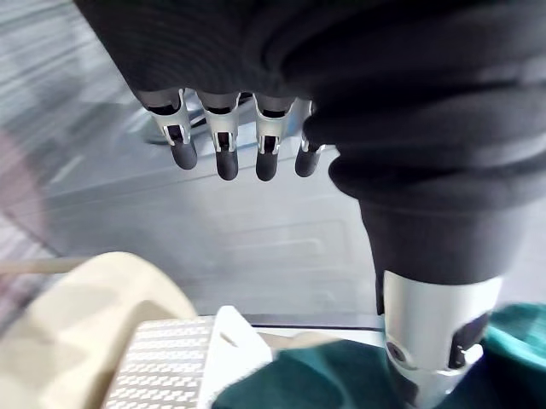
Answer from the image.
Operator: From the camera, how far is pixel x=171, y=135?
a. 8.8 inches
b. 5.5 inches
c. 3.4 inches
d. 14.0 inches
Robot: b. 5.5 inches
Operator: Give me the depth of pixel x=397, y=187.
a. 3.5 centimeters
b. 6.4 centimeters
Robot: b. 6.4 centimeters
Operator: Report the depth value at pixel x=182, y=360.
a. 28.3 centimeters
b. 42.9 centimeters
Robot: a. 28.3 centimeters
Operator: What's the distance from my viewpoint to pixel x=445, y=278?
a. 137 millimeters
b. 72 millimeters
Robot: b. 72 millimeters
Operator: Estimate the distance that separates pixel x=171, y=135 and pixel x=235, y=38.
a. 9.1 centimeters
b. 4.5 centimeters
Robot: a. 9.1 centimeters
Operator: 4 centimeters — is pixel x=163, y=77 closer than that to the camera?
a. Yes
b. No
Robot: b. No
